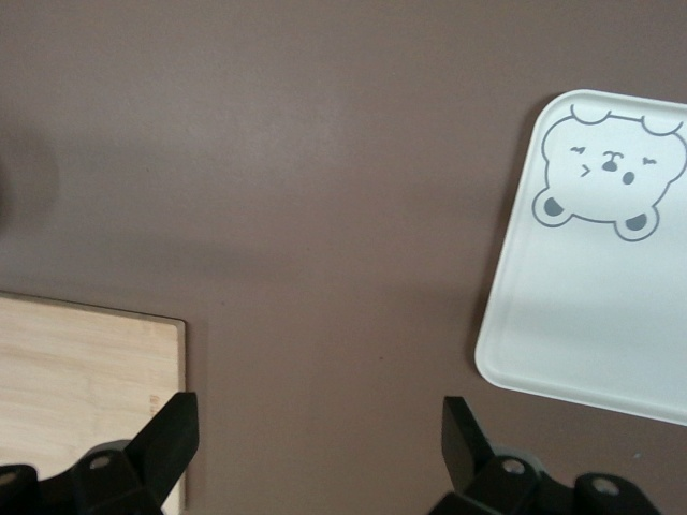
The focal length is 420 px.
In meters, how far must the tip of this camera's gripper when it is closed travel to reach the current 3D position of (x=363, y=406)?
0.274

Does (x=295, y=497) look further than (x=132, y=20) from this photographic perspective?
Yes

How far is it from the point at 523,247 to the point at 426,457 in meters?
0.236

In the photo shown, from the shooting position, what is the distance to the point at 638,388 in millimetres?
382

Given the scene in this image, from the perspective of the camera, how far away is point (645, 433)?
1.291 feet

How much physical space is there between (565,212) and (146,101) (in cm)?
38.8

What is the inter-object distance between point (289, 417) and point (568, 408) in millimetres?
278

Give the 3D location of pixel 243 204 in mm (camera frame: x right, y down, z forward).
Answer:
(-98, -54, 391)

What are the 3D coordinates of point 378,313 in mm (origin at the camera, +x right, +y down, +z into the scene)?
(30, 50, 400)

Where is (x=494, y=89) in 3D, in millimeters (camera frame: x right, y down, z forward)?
(122, -143, 343)

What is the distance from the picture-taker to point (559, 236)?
362 millimetres

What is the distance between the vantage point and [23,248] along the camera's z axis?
43.1cm

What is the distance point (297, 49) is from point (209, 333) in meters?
0.283

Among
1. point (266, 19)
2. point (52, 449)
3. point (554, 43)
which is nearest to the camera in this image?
point (554, 43)

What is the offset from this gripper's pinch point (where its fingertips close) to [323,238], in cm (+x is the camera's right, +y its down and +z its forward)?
(-1.1, -8.4, 22.5)

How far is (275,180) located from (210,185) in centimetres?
6.3

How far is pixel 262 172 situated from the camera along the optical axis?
1.253 ft

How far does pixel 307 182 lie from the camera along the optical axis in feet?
1.245

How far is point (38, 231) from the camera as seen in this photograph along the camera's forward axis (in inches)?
16.71

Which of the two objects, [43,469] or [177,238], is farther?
[43,469]

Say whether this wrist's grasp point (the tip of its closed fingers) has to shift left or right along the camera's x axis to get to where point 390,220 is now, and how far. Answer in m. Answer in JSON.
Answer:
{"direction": "right", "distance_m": 0.050}

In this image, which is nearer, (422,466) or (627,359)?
(627,359)

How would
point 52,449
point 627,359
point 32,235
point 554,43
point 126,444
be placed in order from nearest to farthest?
point 126,444 → point 554,43 → point 627,359 → point 32,235 → point 52,449

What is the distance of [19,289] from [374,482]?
0.433 meters

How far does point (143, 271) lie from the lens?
1.377 feet

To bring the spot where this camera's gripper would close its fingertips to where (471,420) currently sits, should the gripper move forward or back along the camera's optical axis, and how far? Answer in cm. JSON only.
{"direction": "back", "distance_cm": 3.4}

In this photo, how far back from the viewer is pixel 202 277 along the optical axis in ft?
1.356
